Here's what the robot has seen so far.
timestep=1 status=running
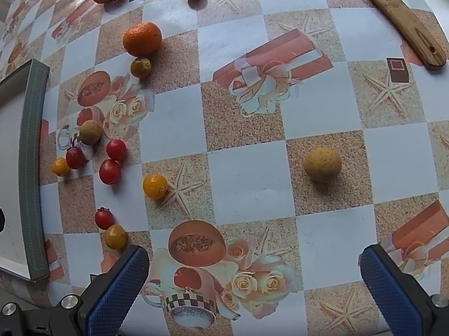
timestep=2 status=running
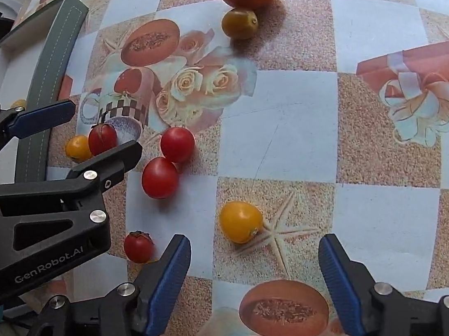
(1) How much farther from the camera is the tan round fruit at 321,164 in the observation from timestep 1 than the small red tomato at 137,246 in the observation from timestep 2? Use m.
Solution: 0.040m
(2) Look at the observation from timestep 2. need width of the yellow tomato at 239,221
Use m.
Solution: ~0.022m
